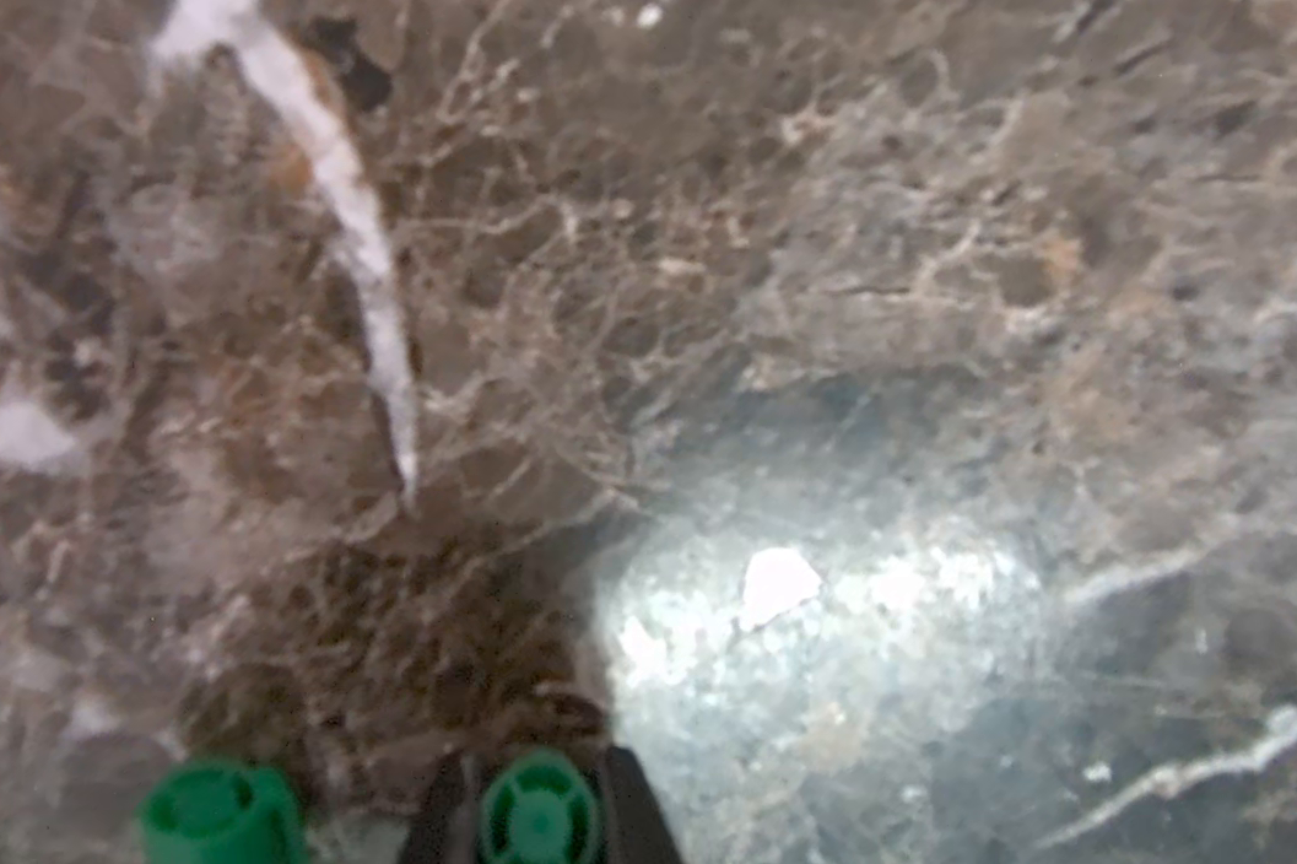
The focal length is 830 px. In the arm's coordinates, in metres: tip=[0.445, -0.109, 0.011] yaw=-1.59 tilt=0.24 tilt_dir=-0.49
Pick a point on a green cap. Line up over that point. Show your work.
Green cap: pixel (223, 817)
Going straight down, the gripper lands at: (525, 799)
Error right in the image ≈ -0.032 m
Error up in the image ≈ 0.005 m, ignoring height (the point only appears below the landing spot because of the viewpoint)
Image right, in the arm's axes = (cos(yaw), sin(yaw)) = (cos(-1.59), sin(-1.59)) = (-0.019, -1.000)
Image up, in the arm's axes = (-sin(yaw), cos(yaw)) = (1.000, -0.019)
Move = error right * image right + error up * image up = -0.032 * (-0.019, -1.000) + 0.005 * (1.000, -0.019) = (0.006, 0.032) m
New position = tip + move = (0.445, -0.109) + (0.006, 0.032) = (0.451, -0.077) m
Distance to move = sqrt(0.006^2 + 0.032^2) = 0.033 m
Already lined up (within 0.02 m)? 0.033 >= 0.02, so no
